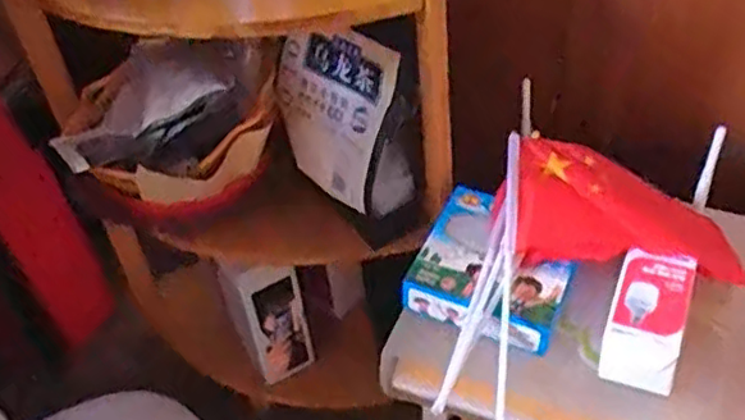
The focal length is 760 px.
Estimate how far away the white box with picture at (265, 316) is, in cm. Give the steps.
Endpoints: (236, 263), (271, 385)
Real size ≈ 15.0 cm
Size in the image = √((271 − 236)² + (385 − 263)²) = 127 px
Depth = focal length × real size / size in the image = 760 × 15.0 / 127 = 89.8 cm
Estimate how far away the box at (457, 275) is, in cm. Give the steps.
Endpoints: (422, 245), (565, 296)
Real size ≈ 12.7 cm
Size in the image = √((565 − 422)² + (296 − 245)²) = 152 px
Depth = focal length × real size / size in the image = 760 × 12.7 / 152 = 63.5 cm
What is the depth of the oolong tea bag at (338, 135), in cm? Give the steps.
Endpoints: (350, 30), (350, 208)
Real size ≈ 17.2 cm
Size in the image = 208 − 30 = 178 px
Depth = focal length × real size / size in the image = 760 × 17.2 / 178 = 73.4 cm
